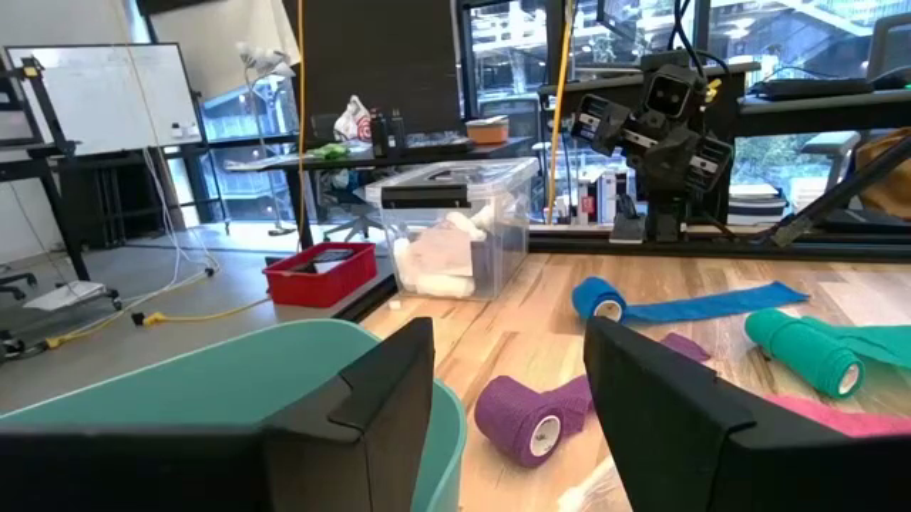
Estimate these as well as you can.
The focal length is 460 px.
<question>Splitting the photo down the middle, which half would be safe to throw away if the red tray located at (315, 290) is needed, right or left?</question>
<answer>Right.</answer>
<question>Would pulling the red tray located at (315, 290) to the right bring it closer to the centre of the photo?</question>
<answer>Yes.</answer>
